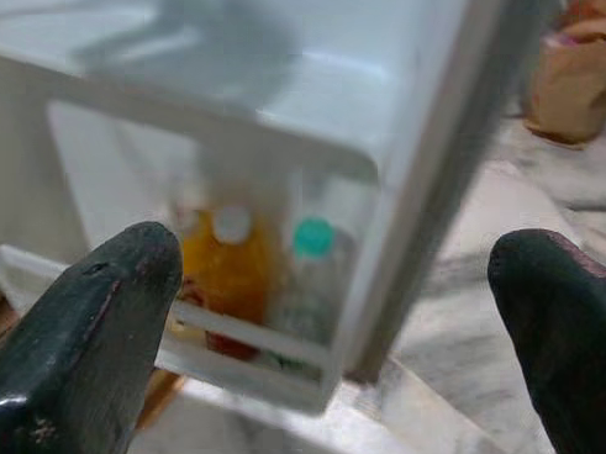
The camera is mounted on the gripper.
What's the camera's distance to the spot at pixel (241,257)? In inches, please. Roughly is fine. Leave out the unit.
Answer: 16
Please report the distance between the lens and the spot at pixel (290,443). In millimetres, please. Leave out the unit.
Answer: 761
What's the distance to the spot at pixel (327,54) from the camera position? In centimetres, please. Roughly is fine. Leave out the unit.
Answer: 30
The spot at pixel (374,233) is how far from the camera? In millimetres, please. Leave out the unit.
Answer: 281
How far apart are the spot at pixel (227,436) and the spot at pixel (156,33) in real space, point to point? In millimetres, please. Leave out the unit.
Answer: 632
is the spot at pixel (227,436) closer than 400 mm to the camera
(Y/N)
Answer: N
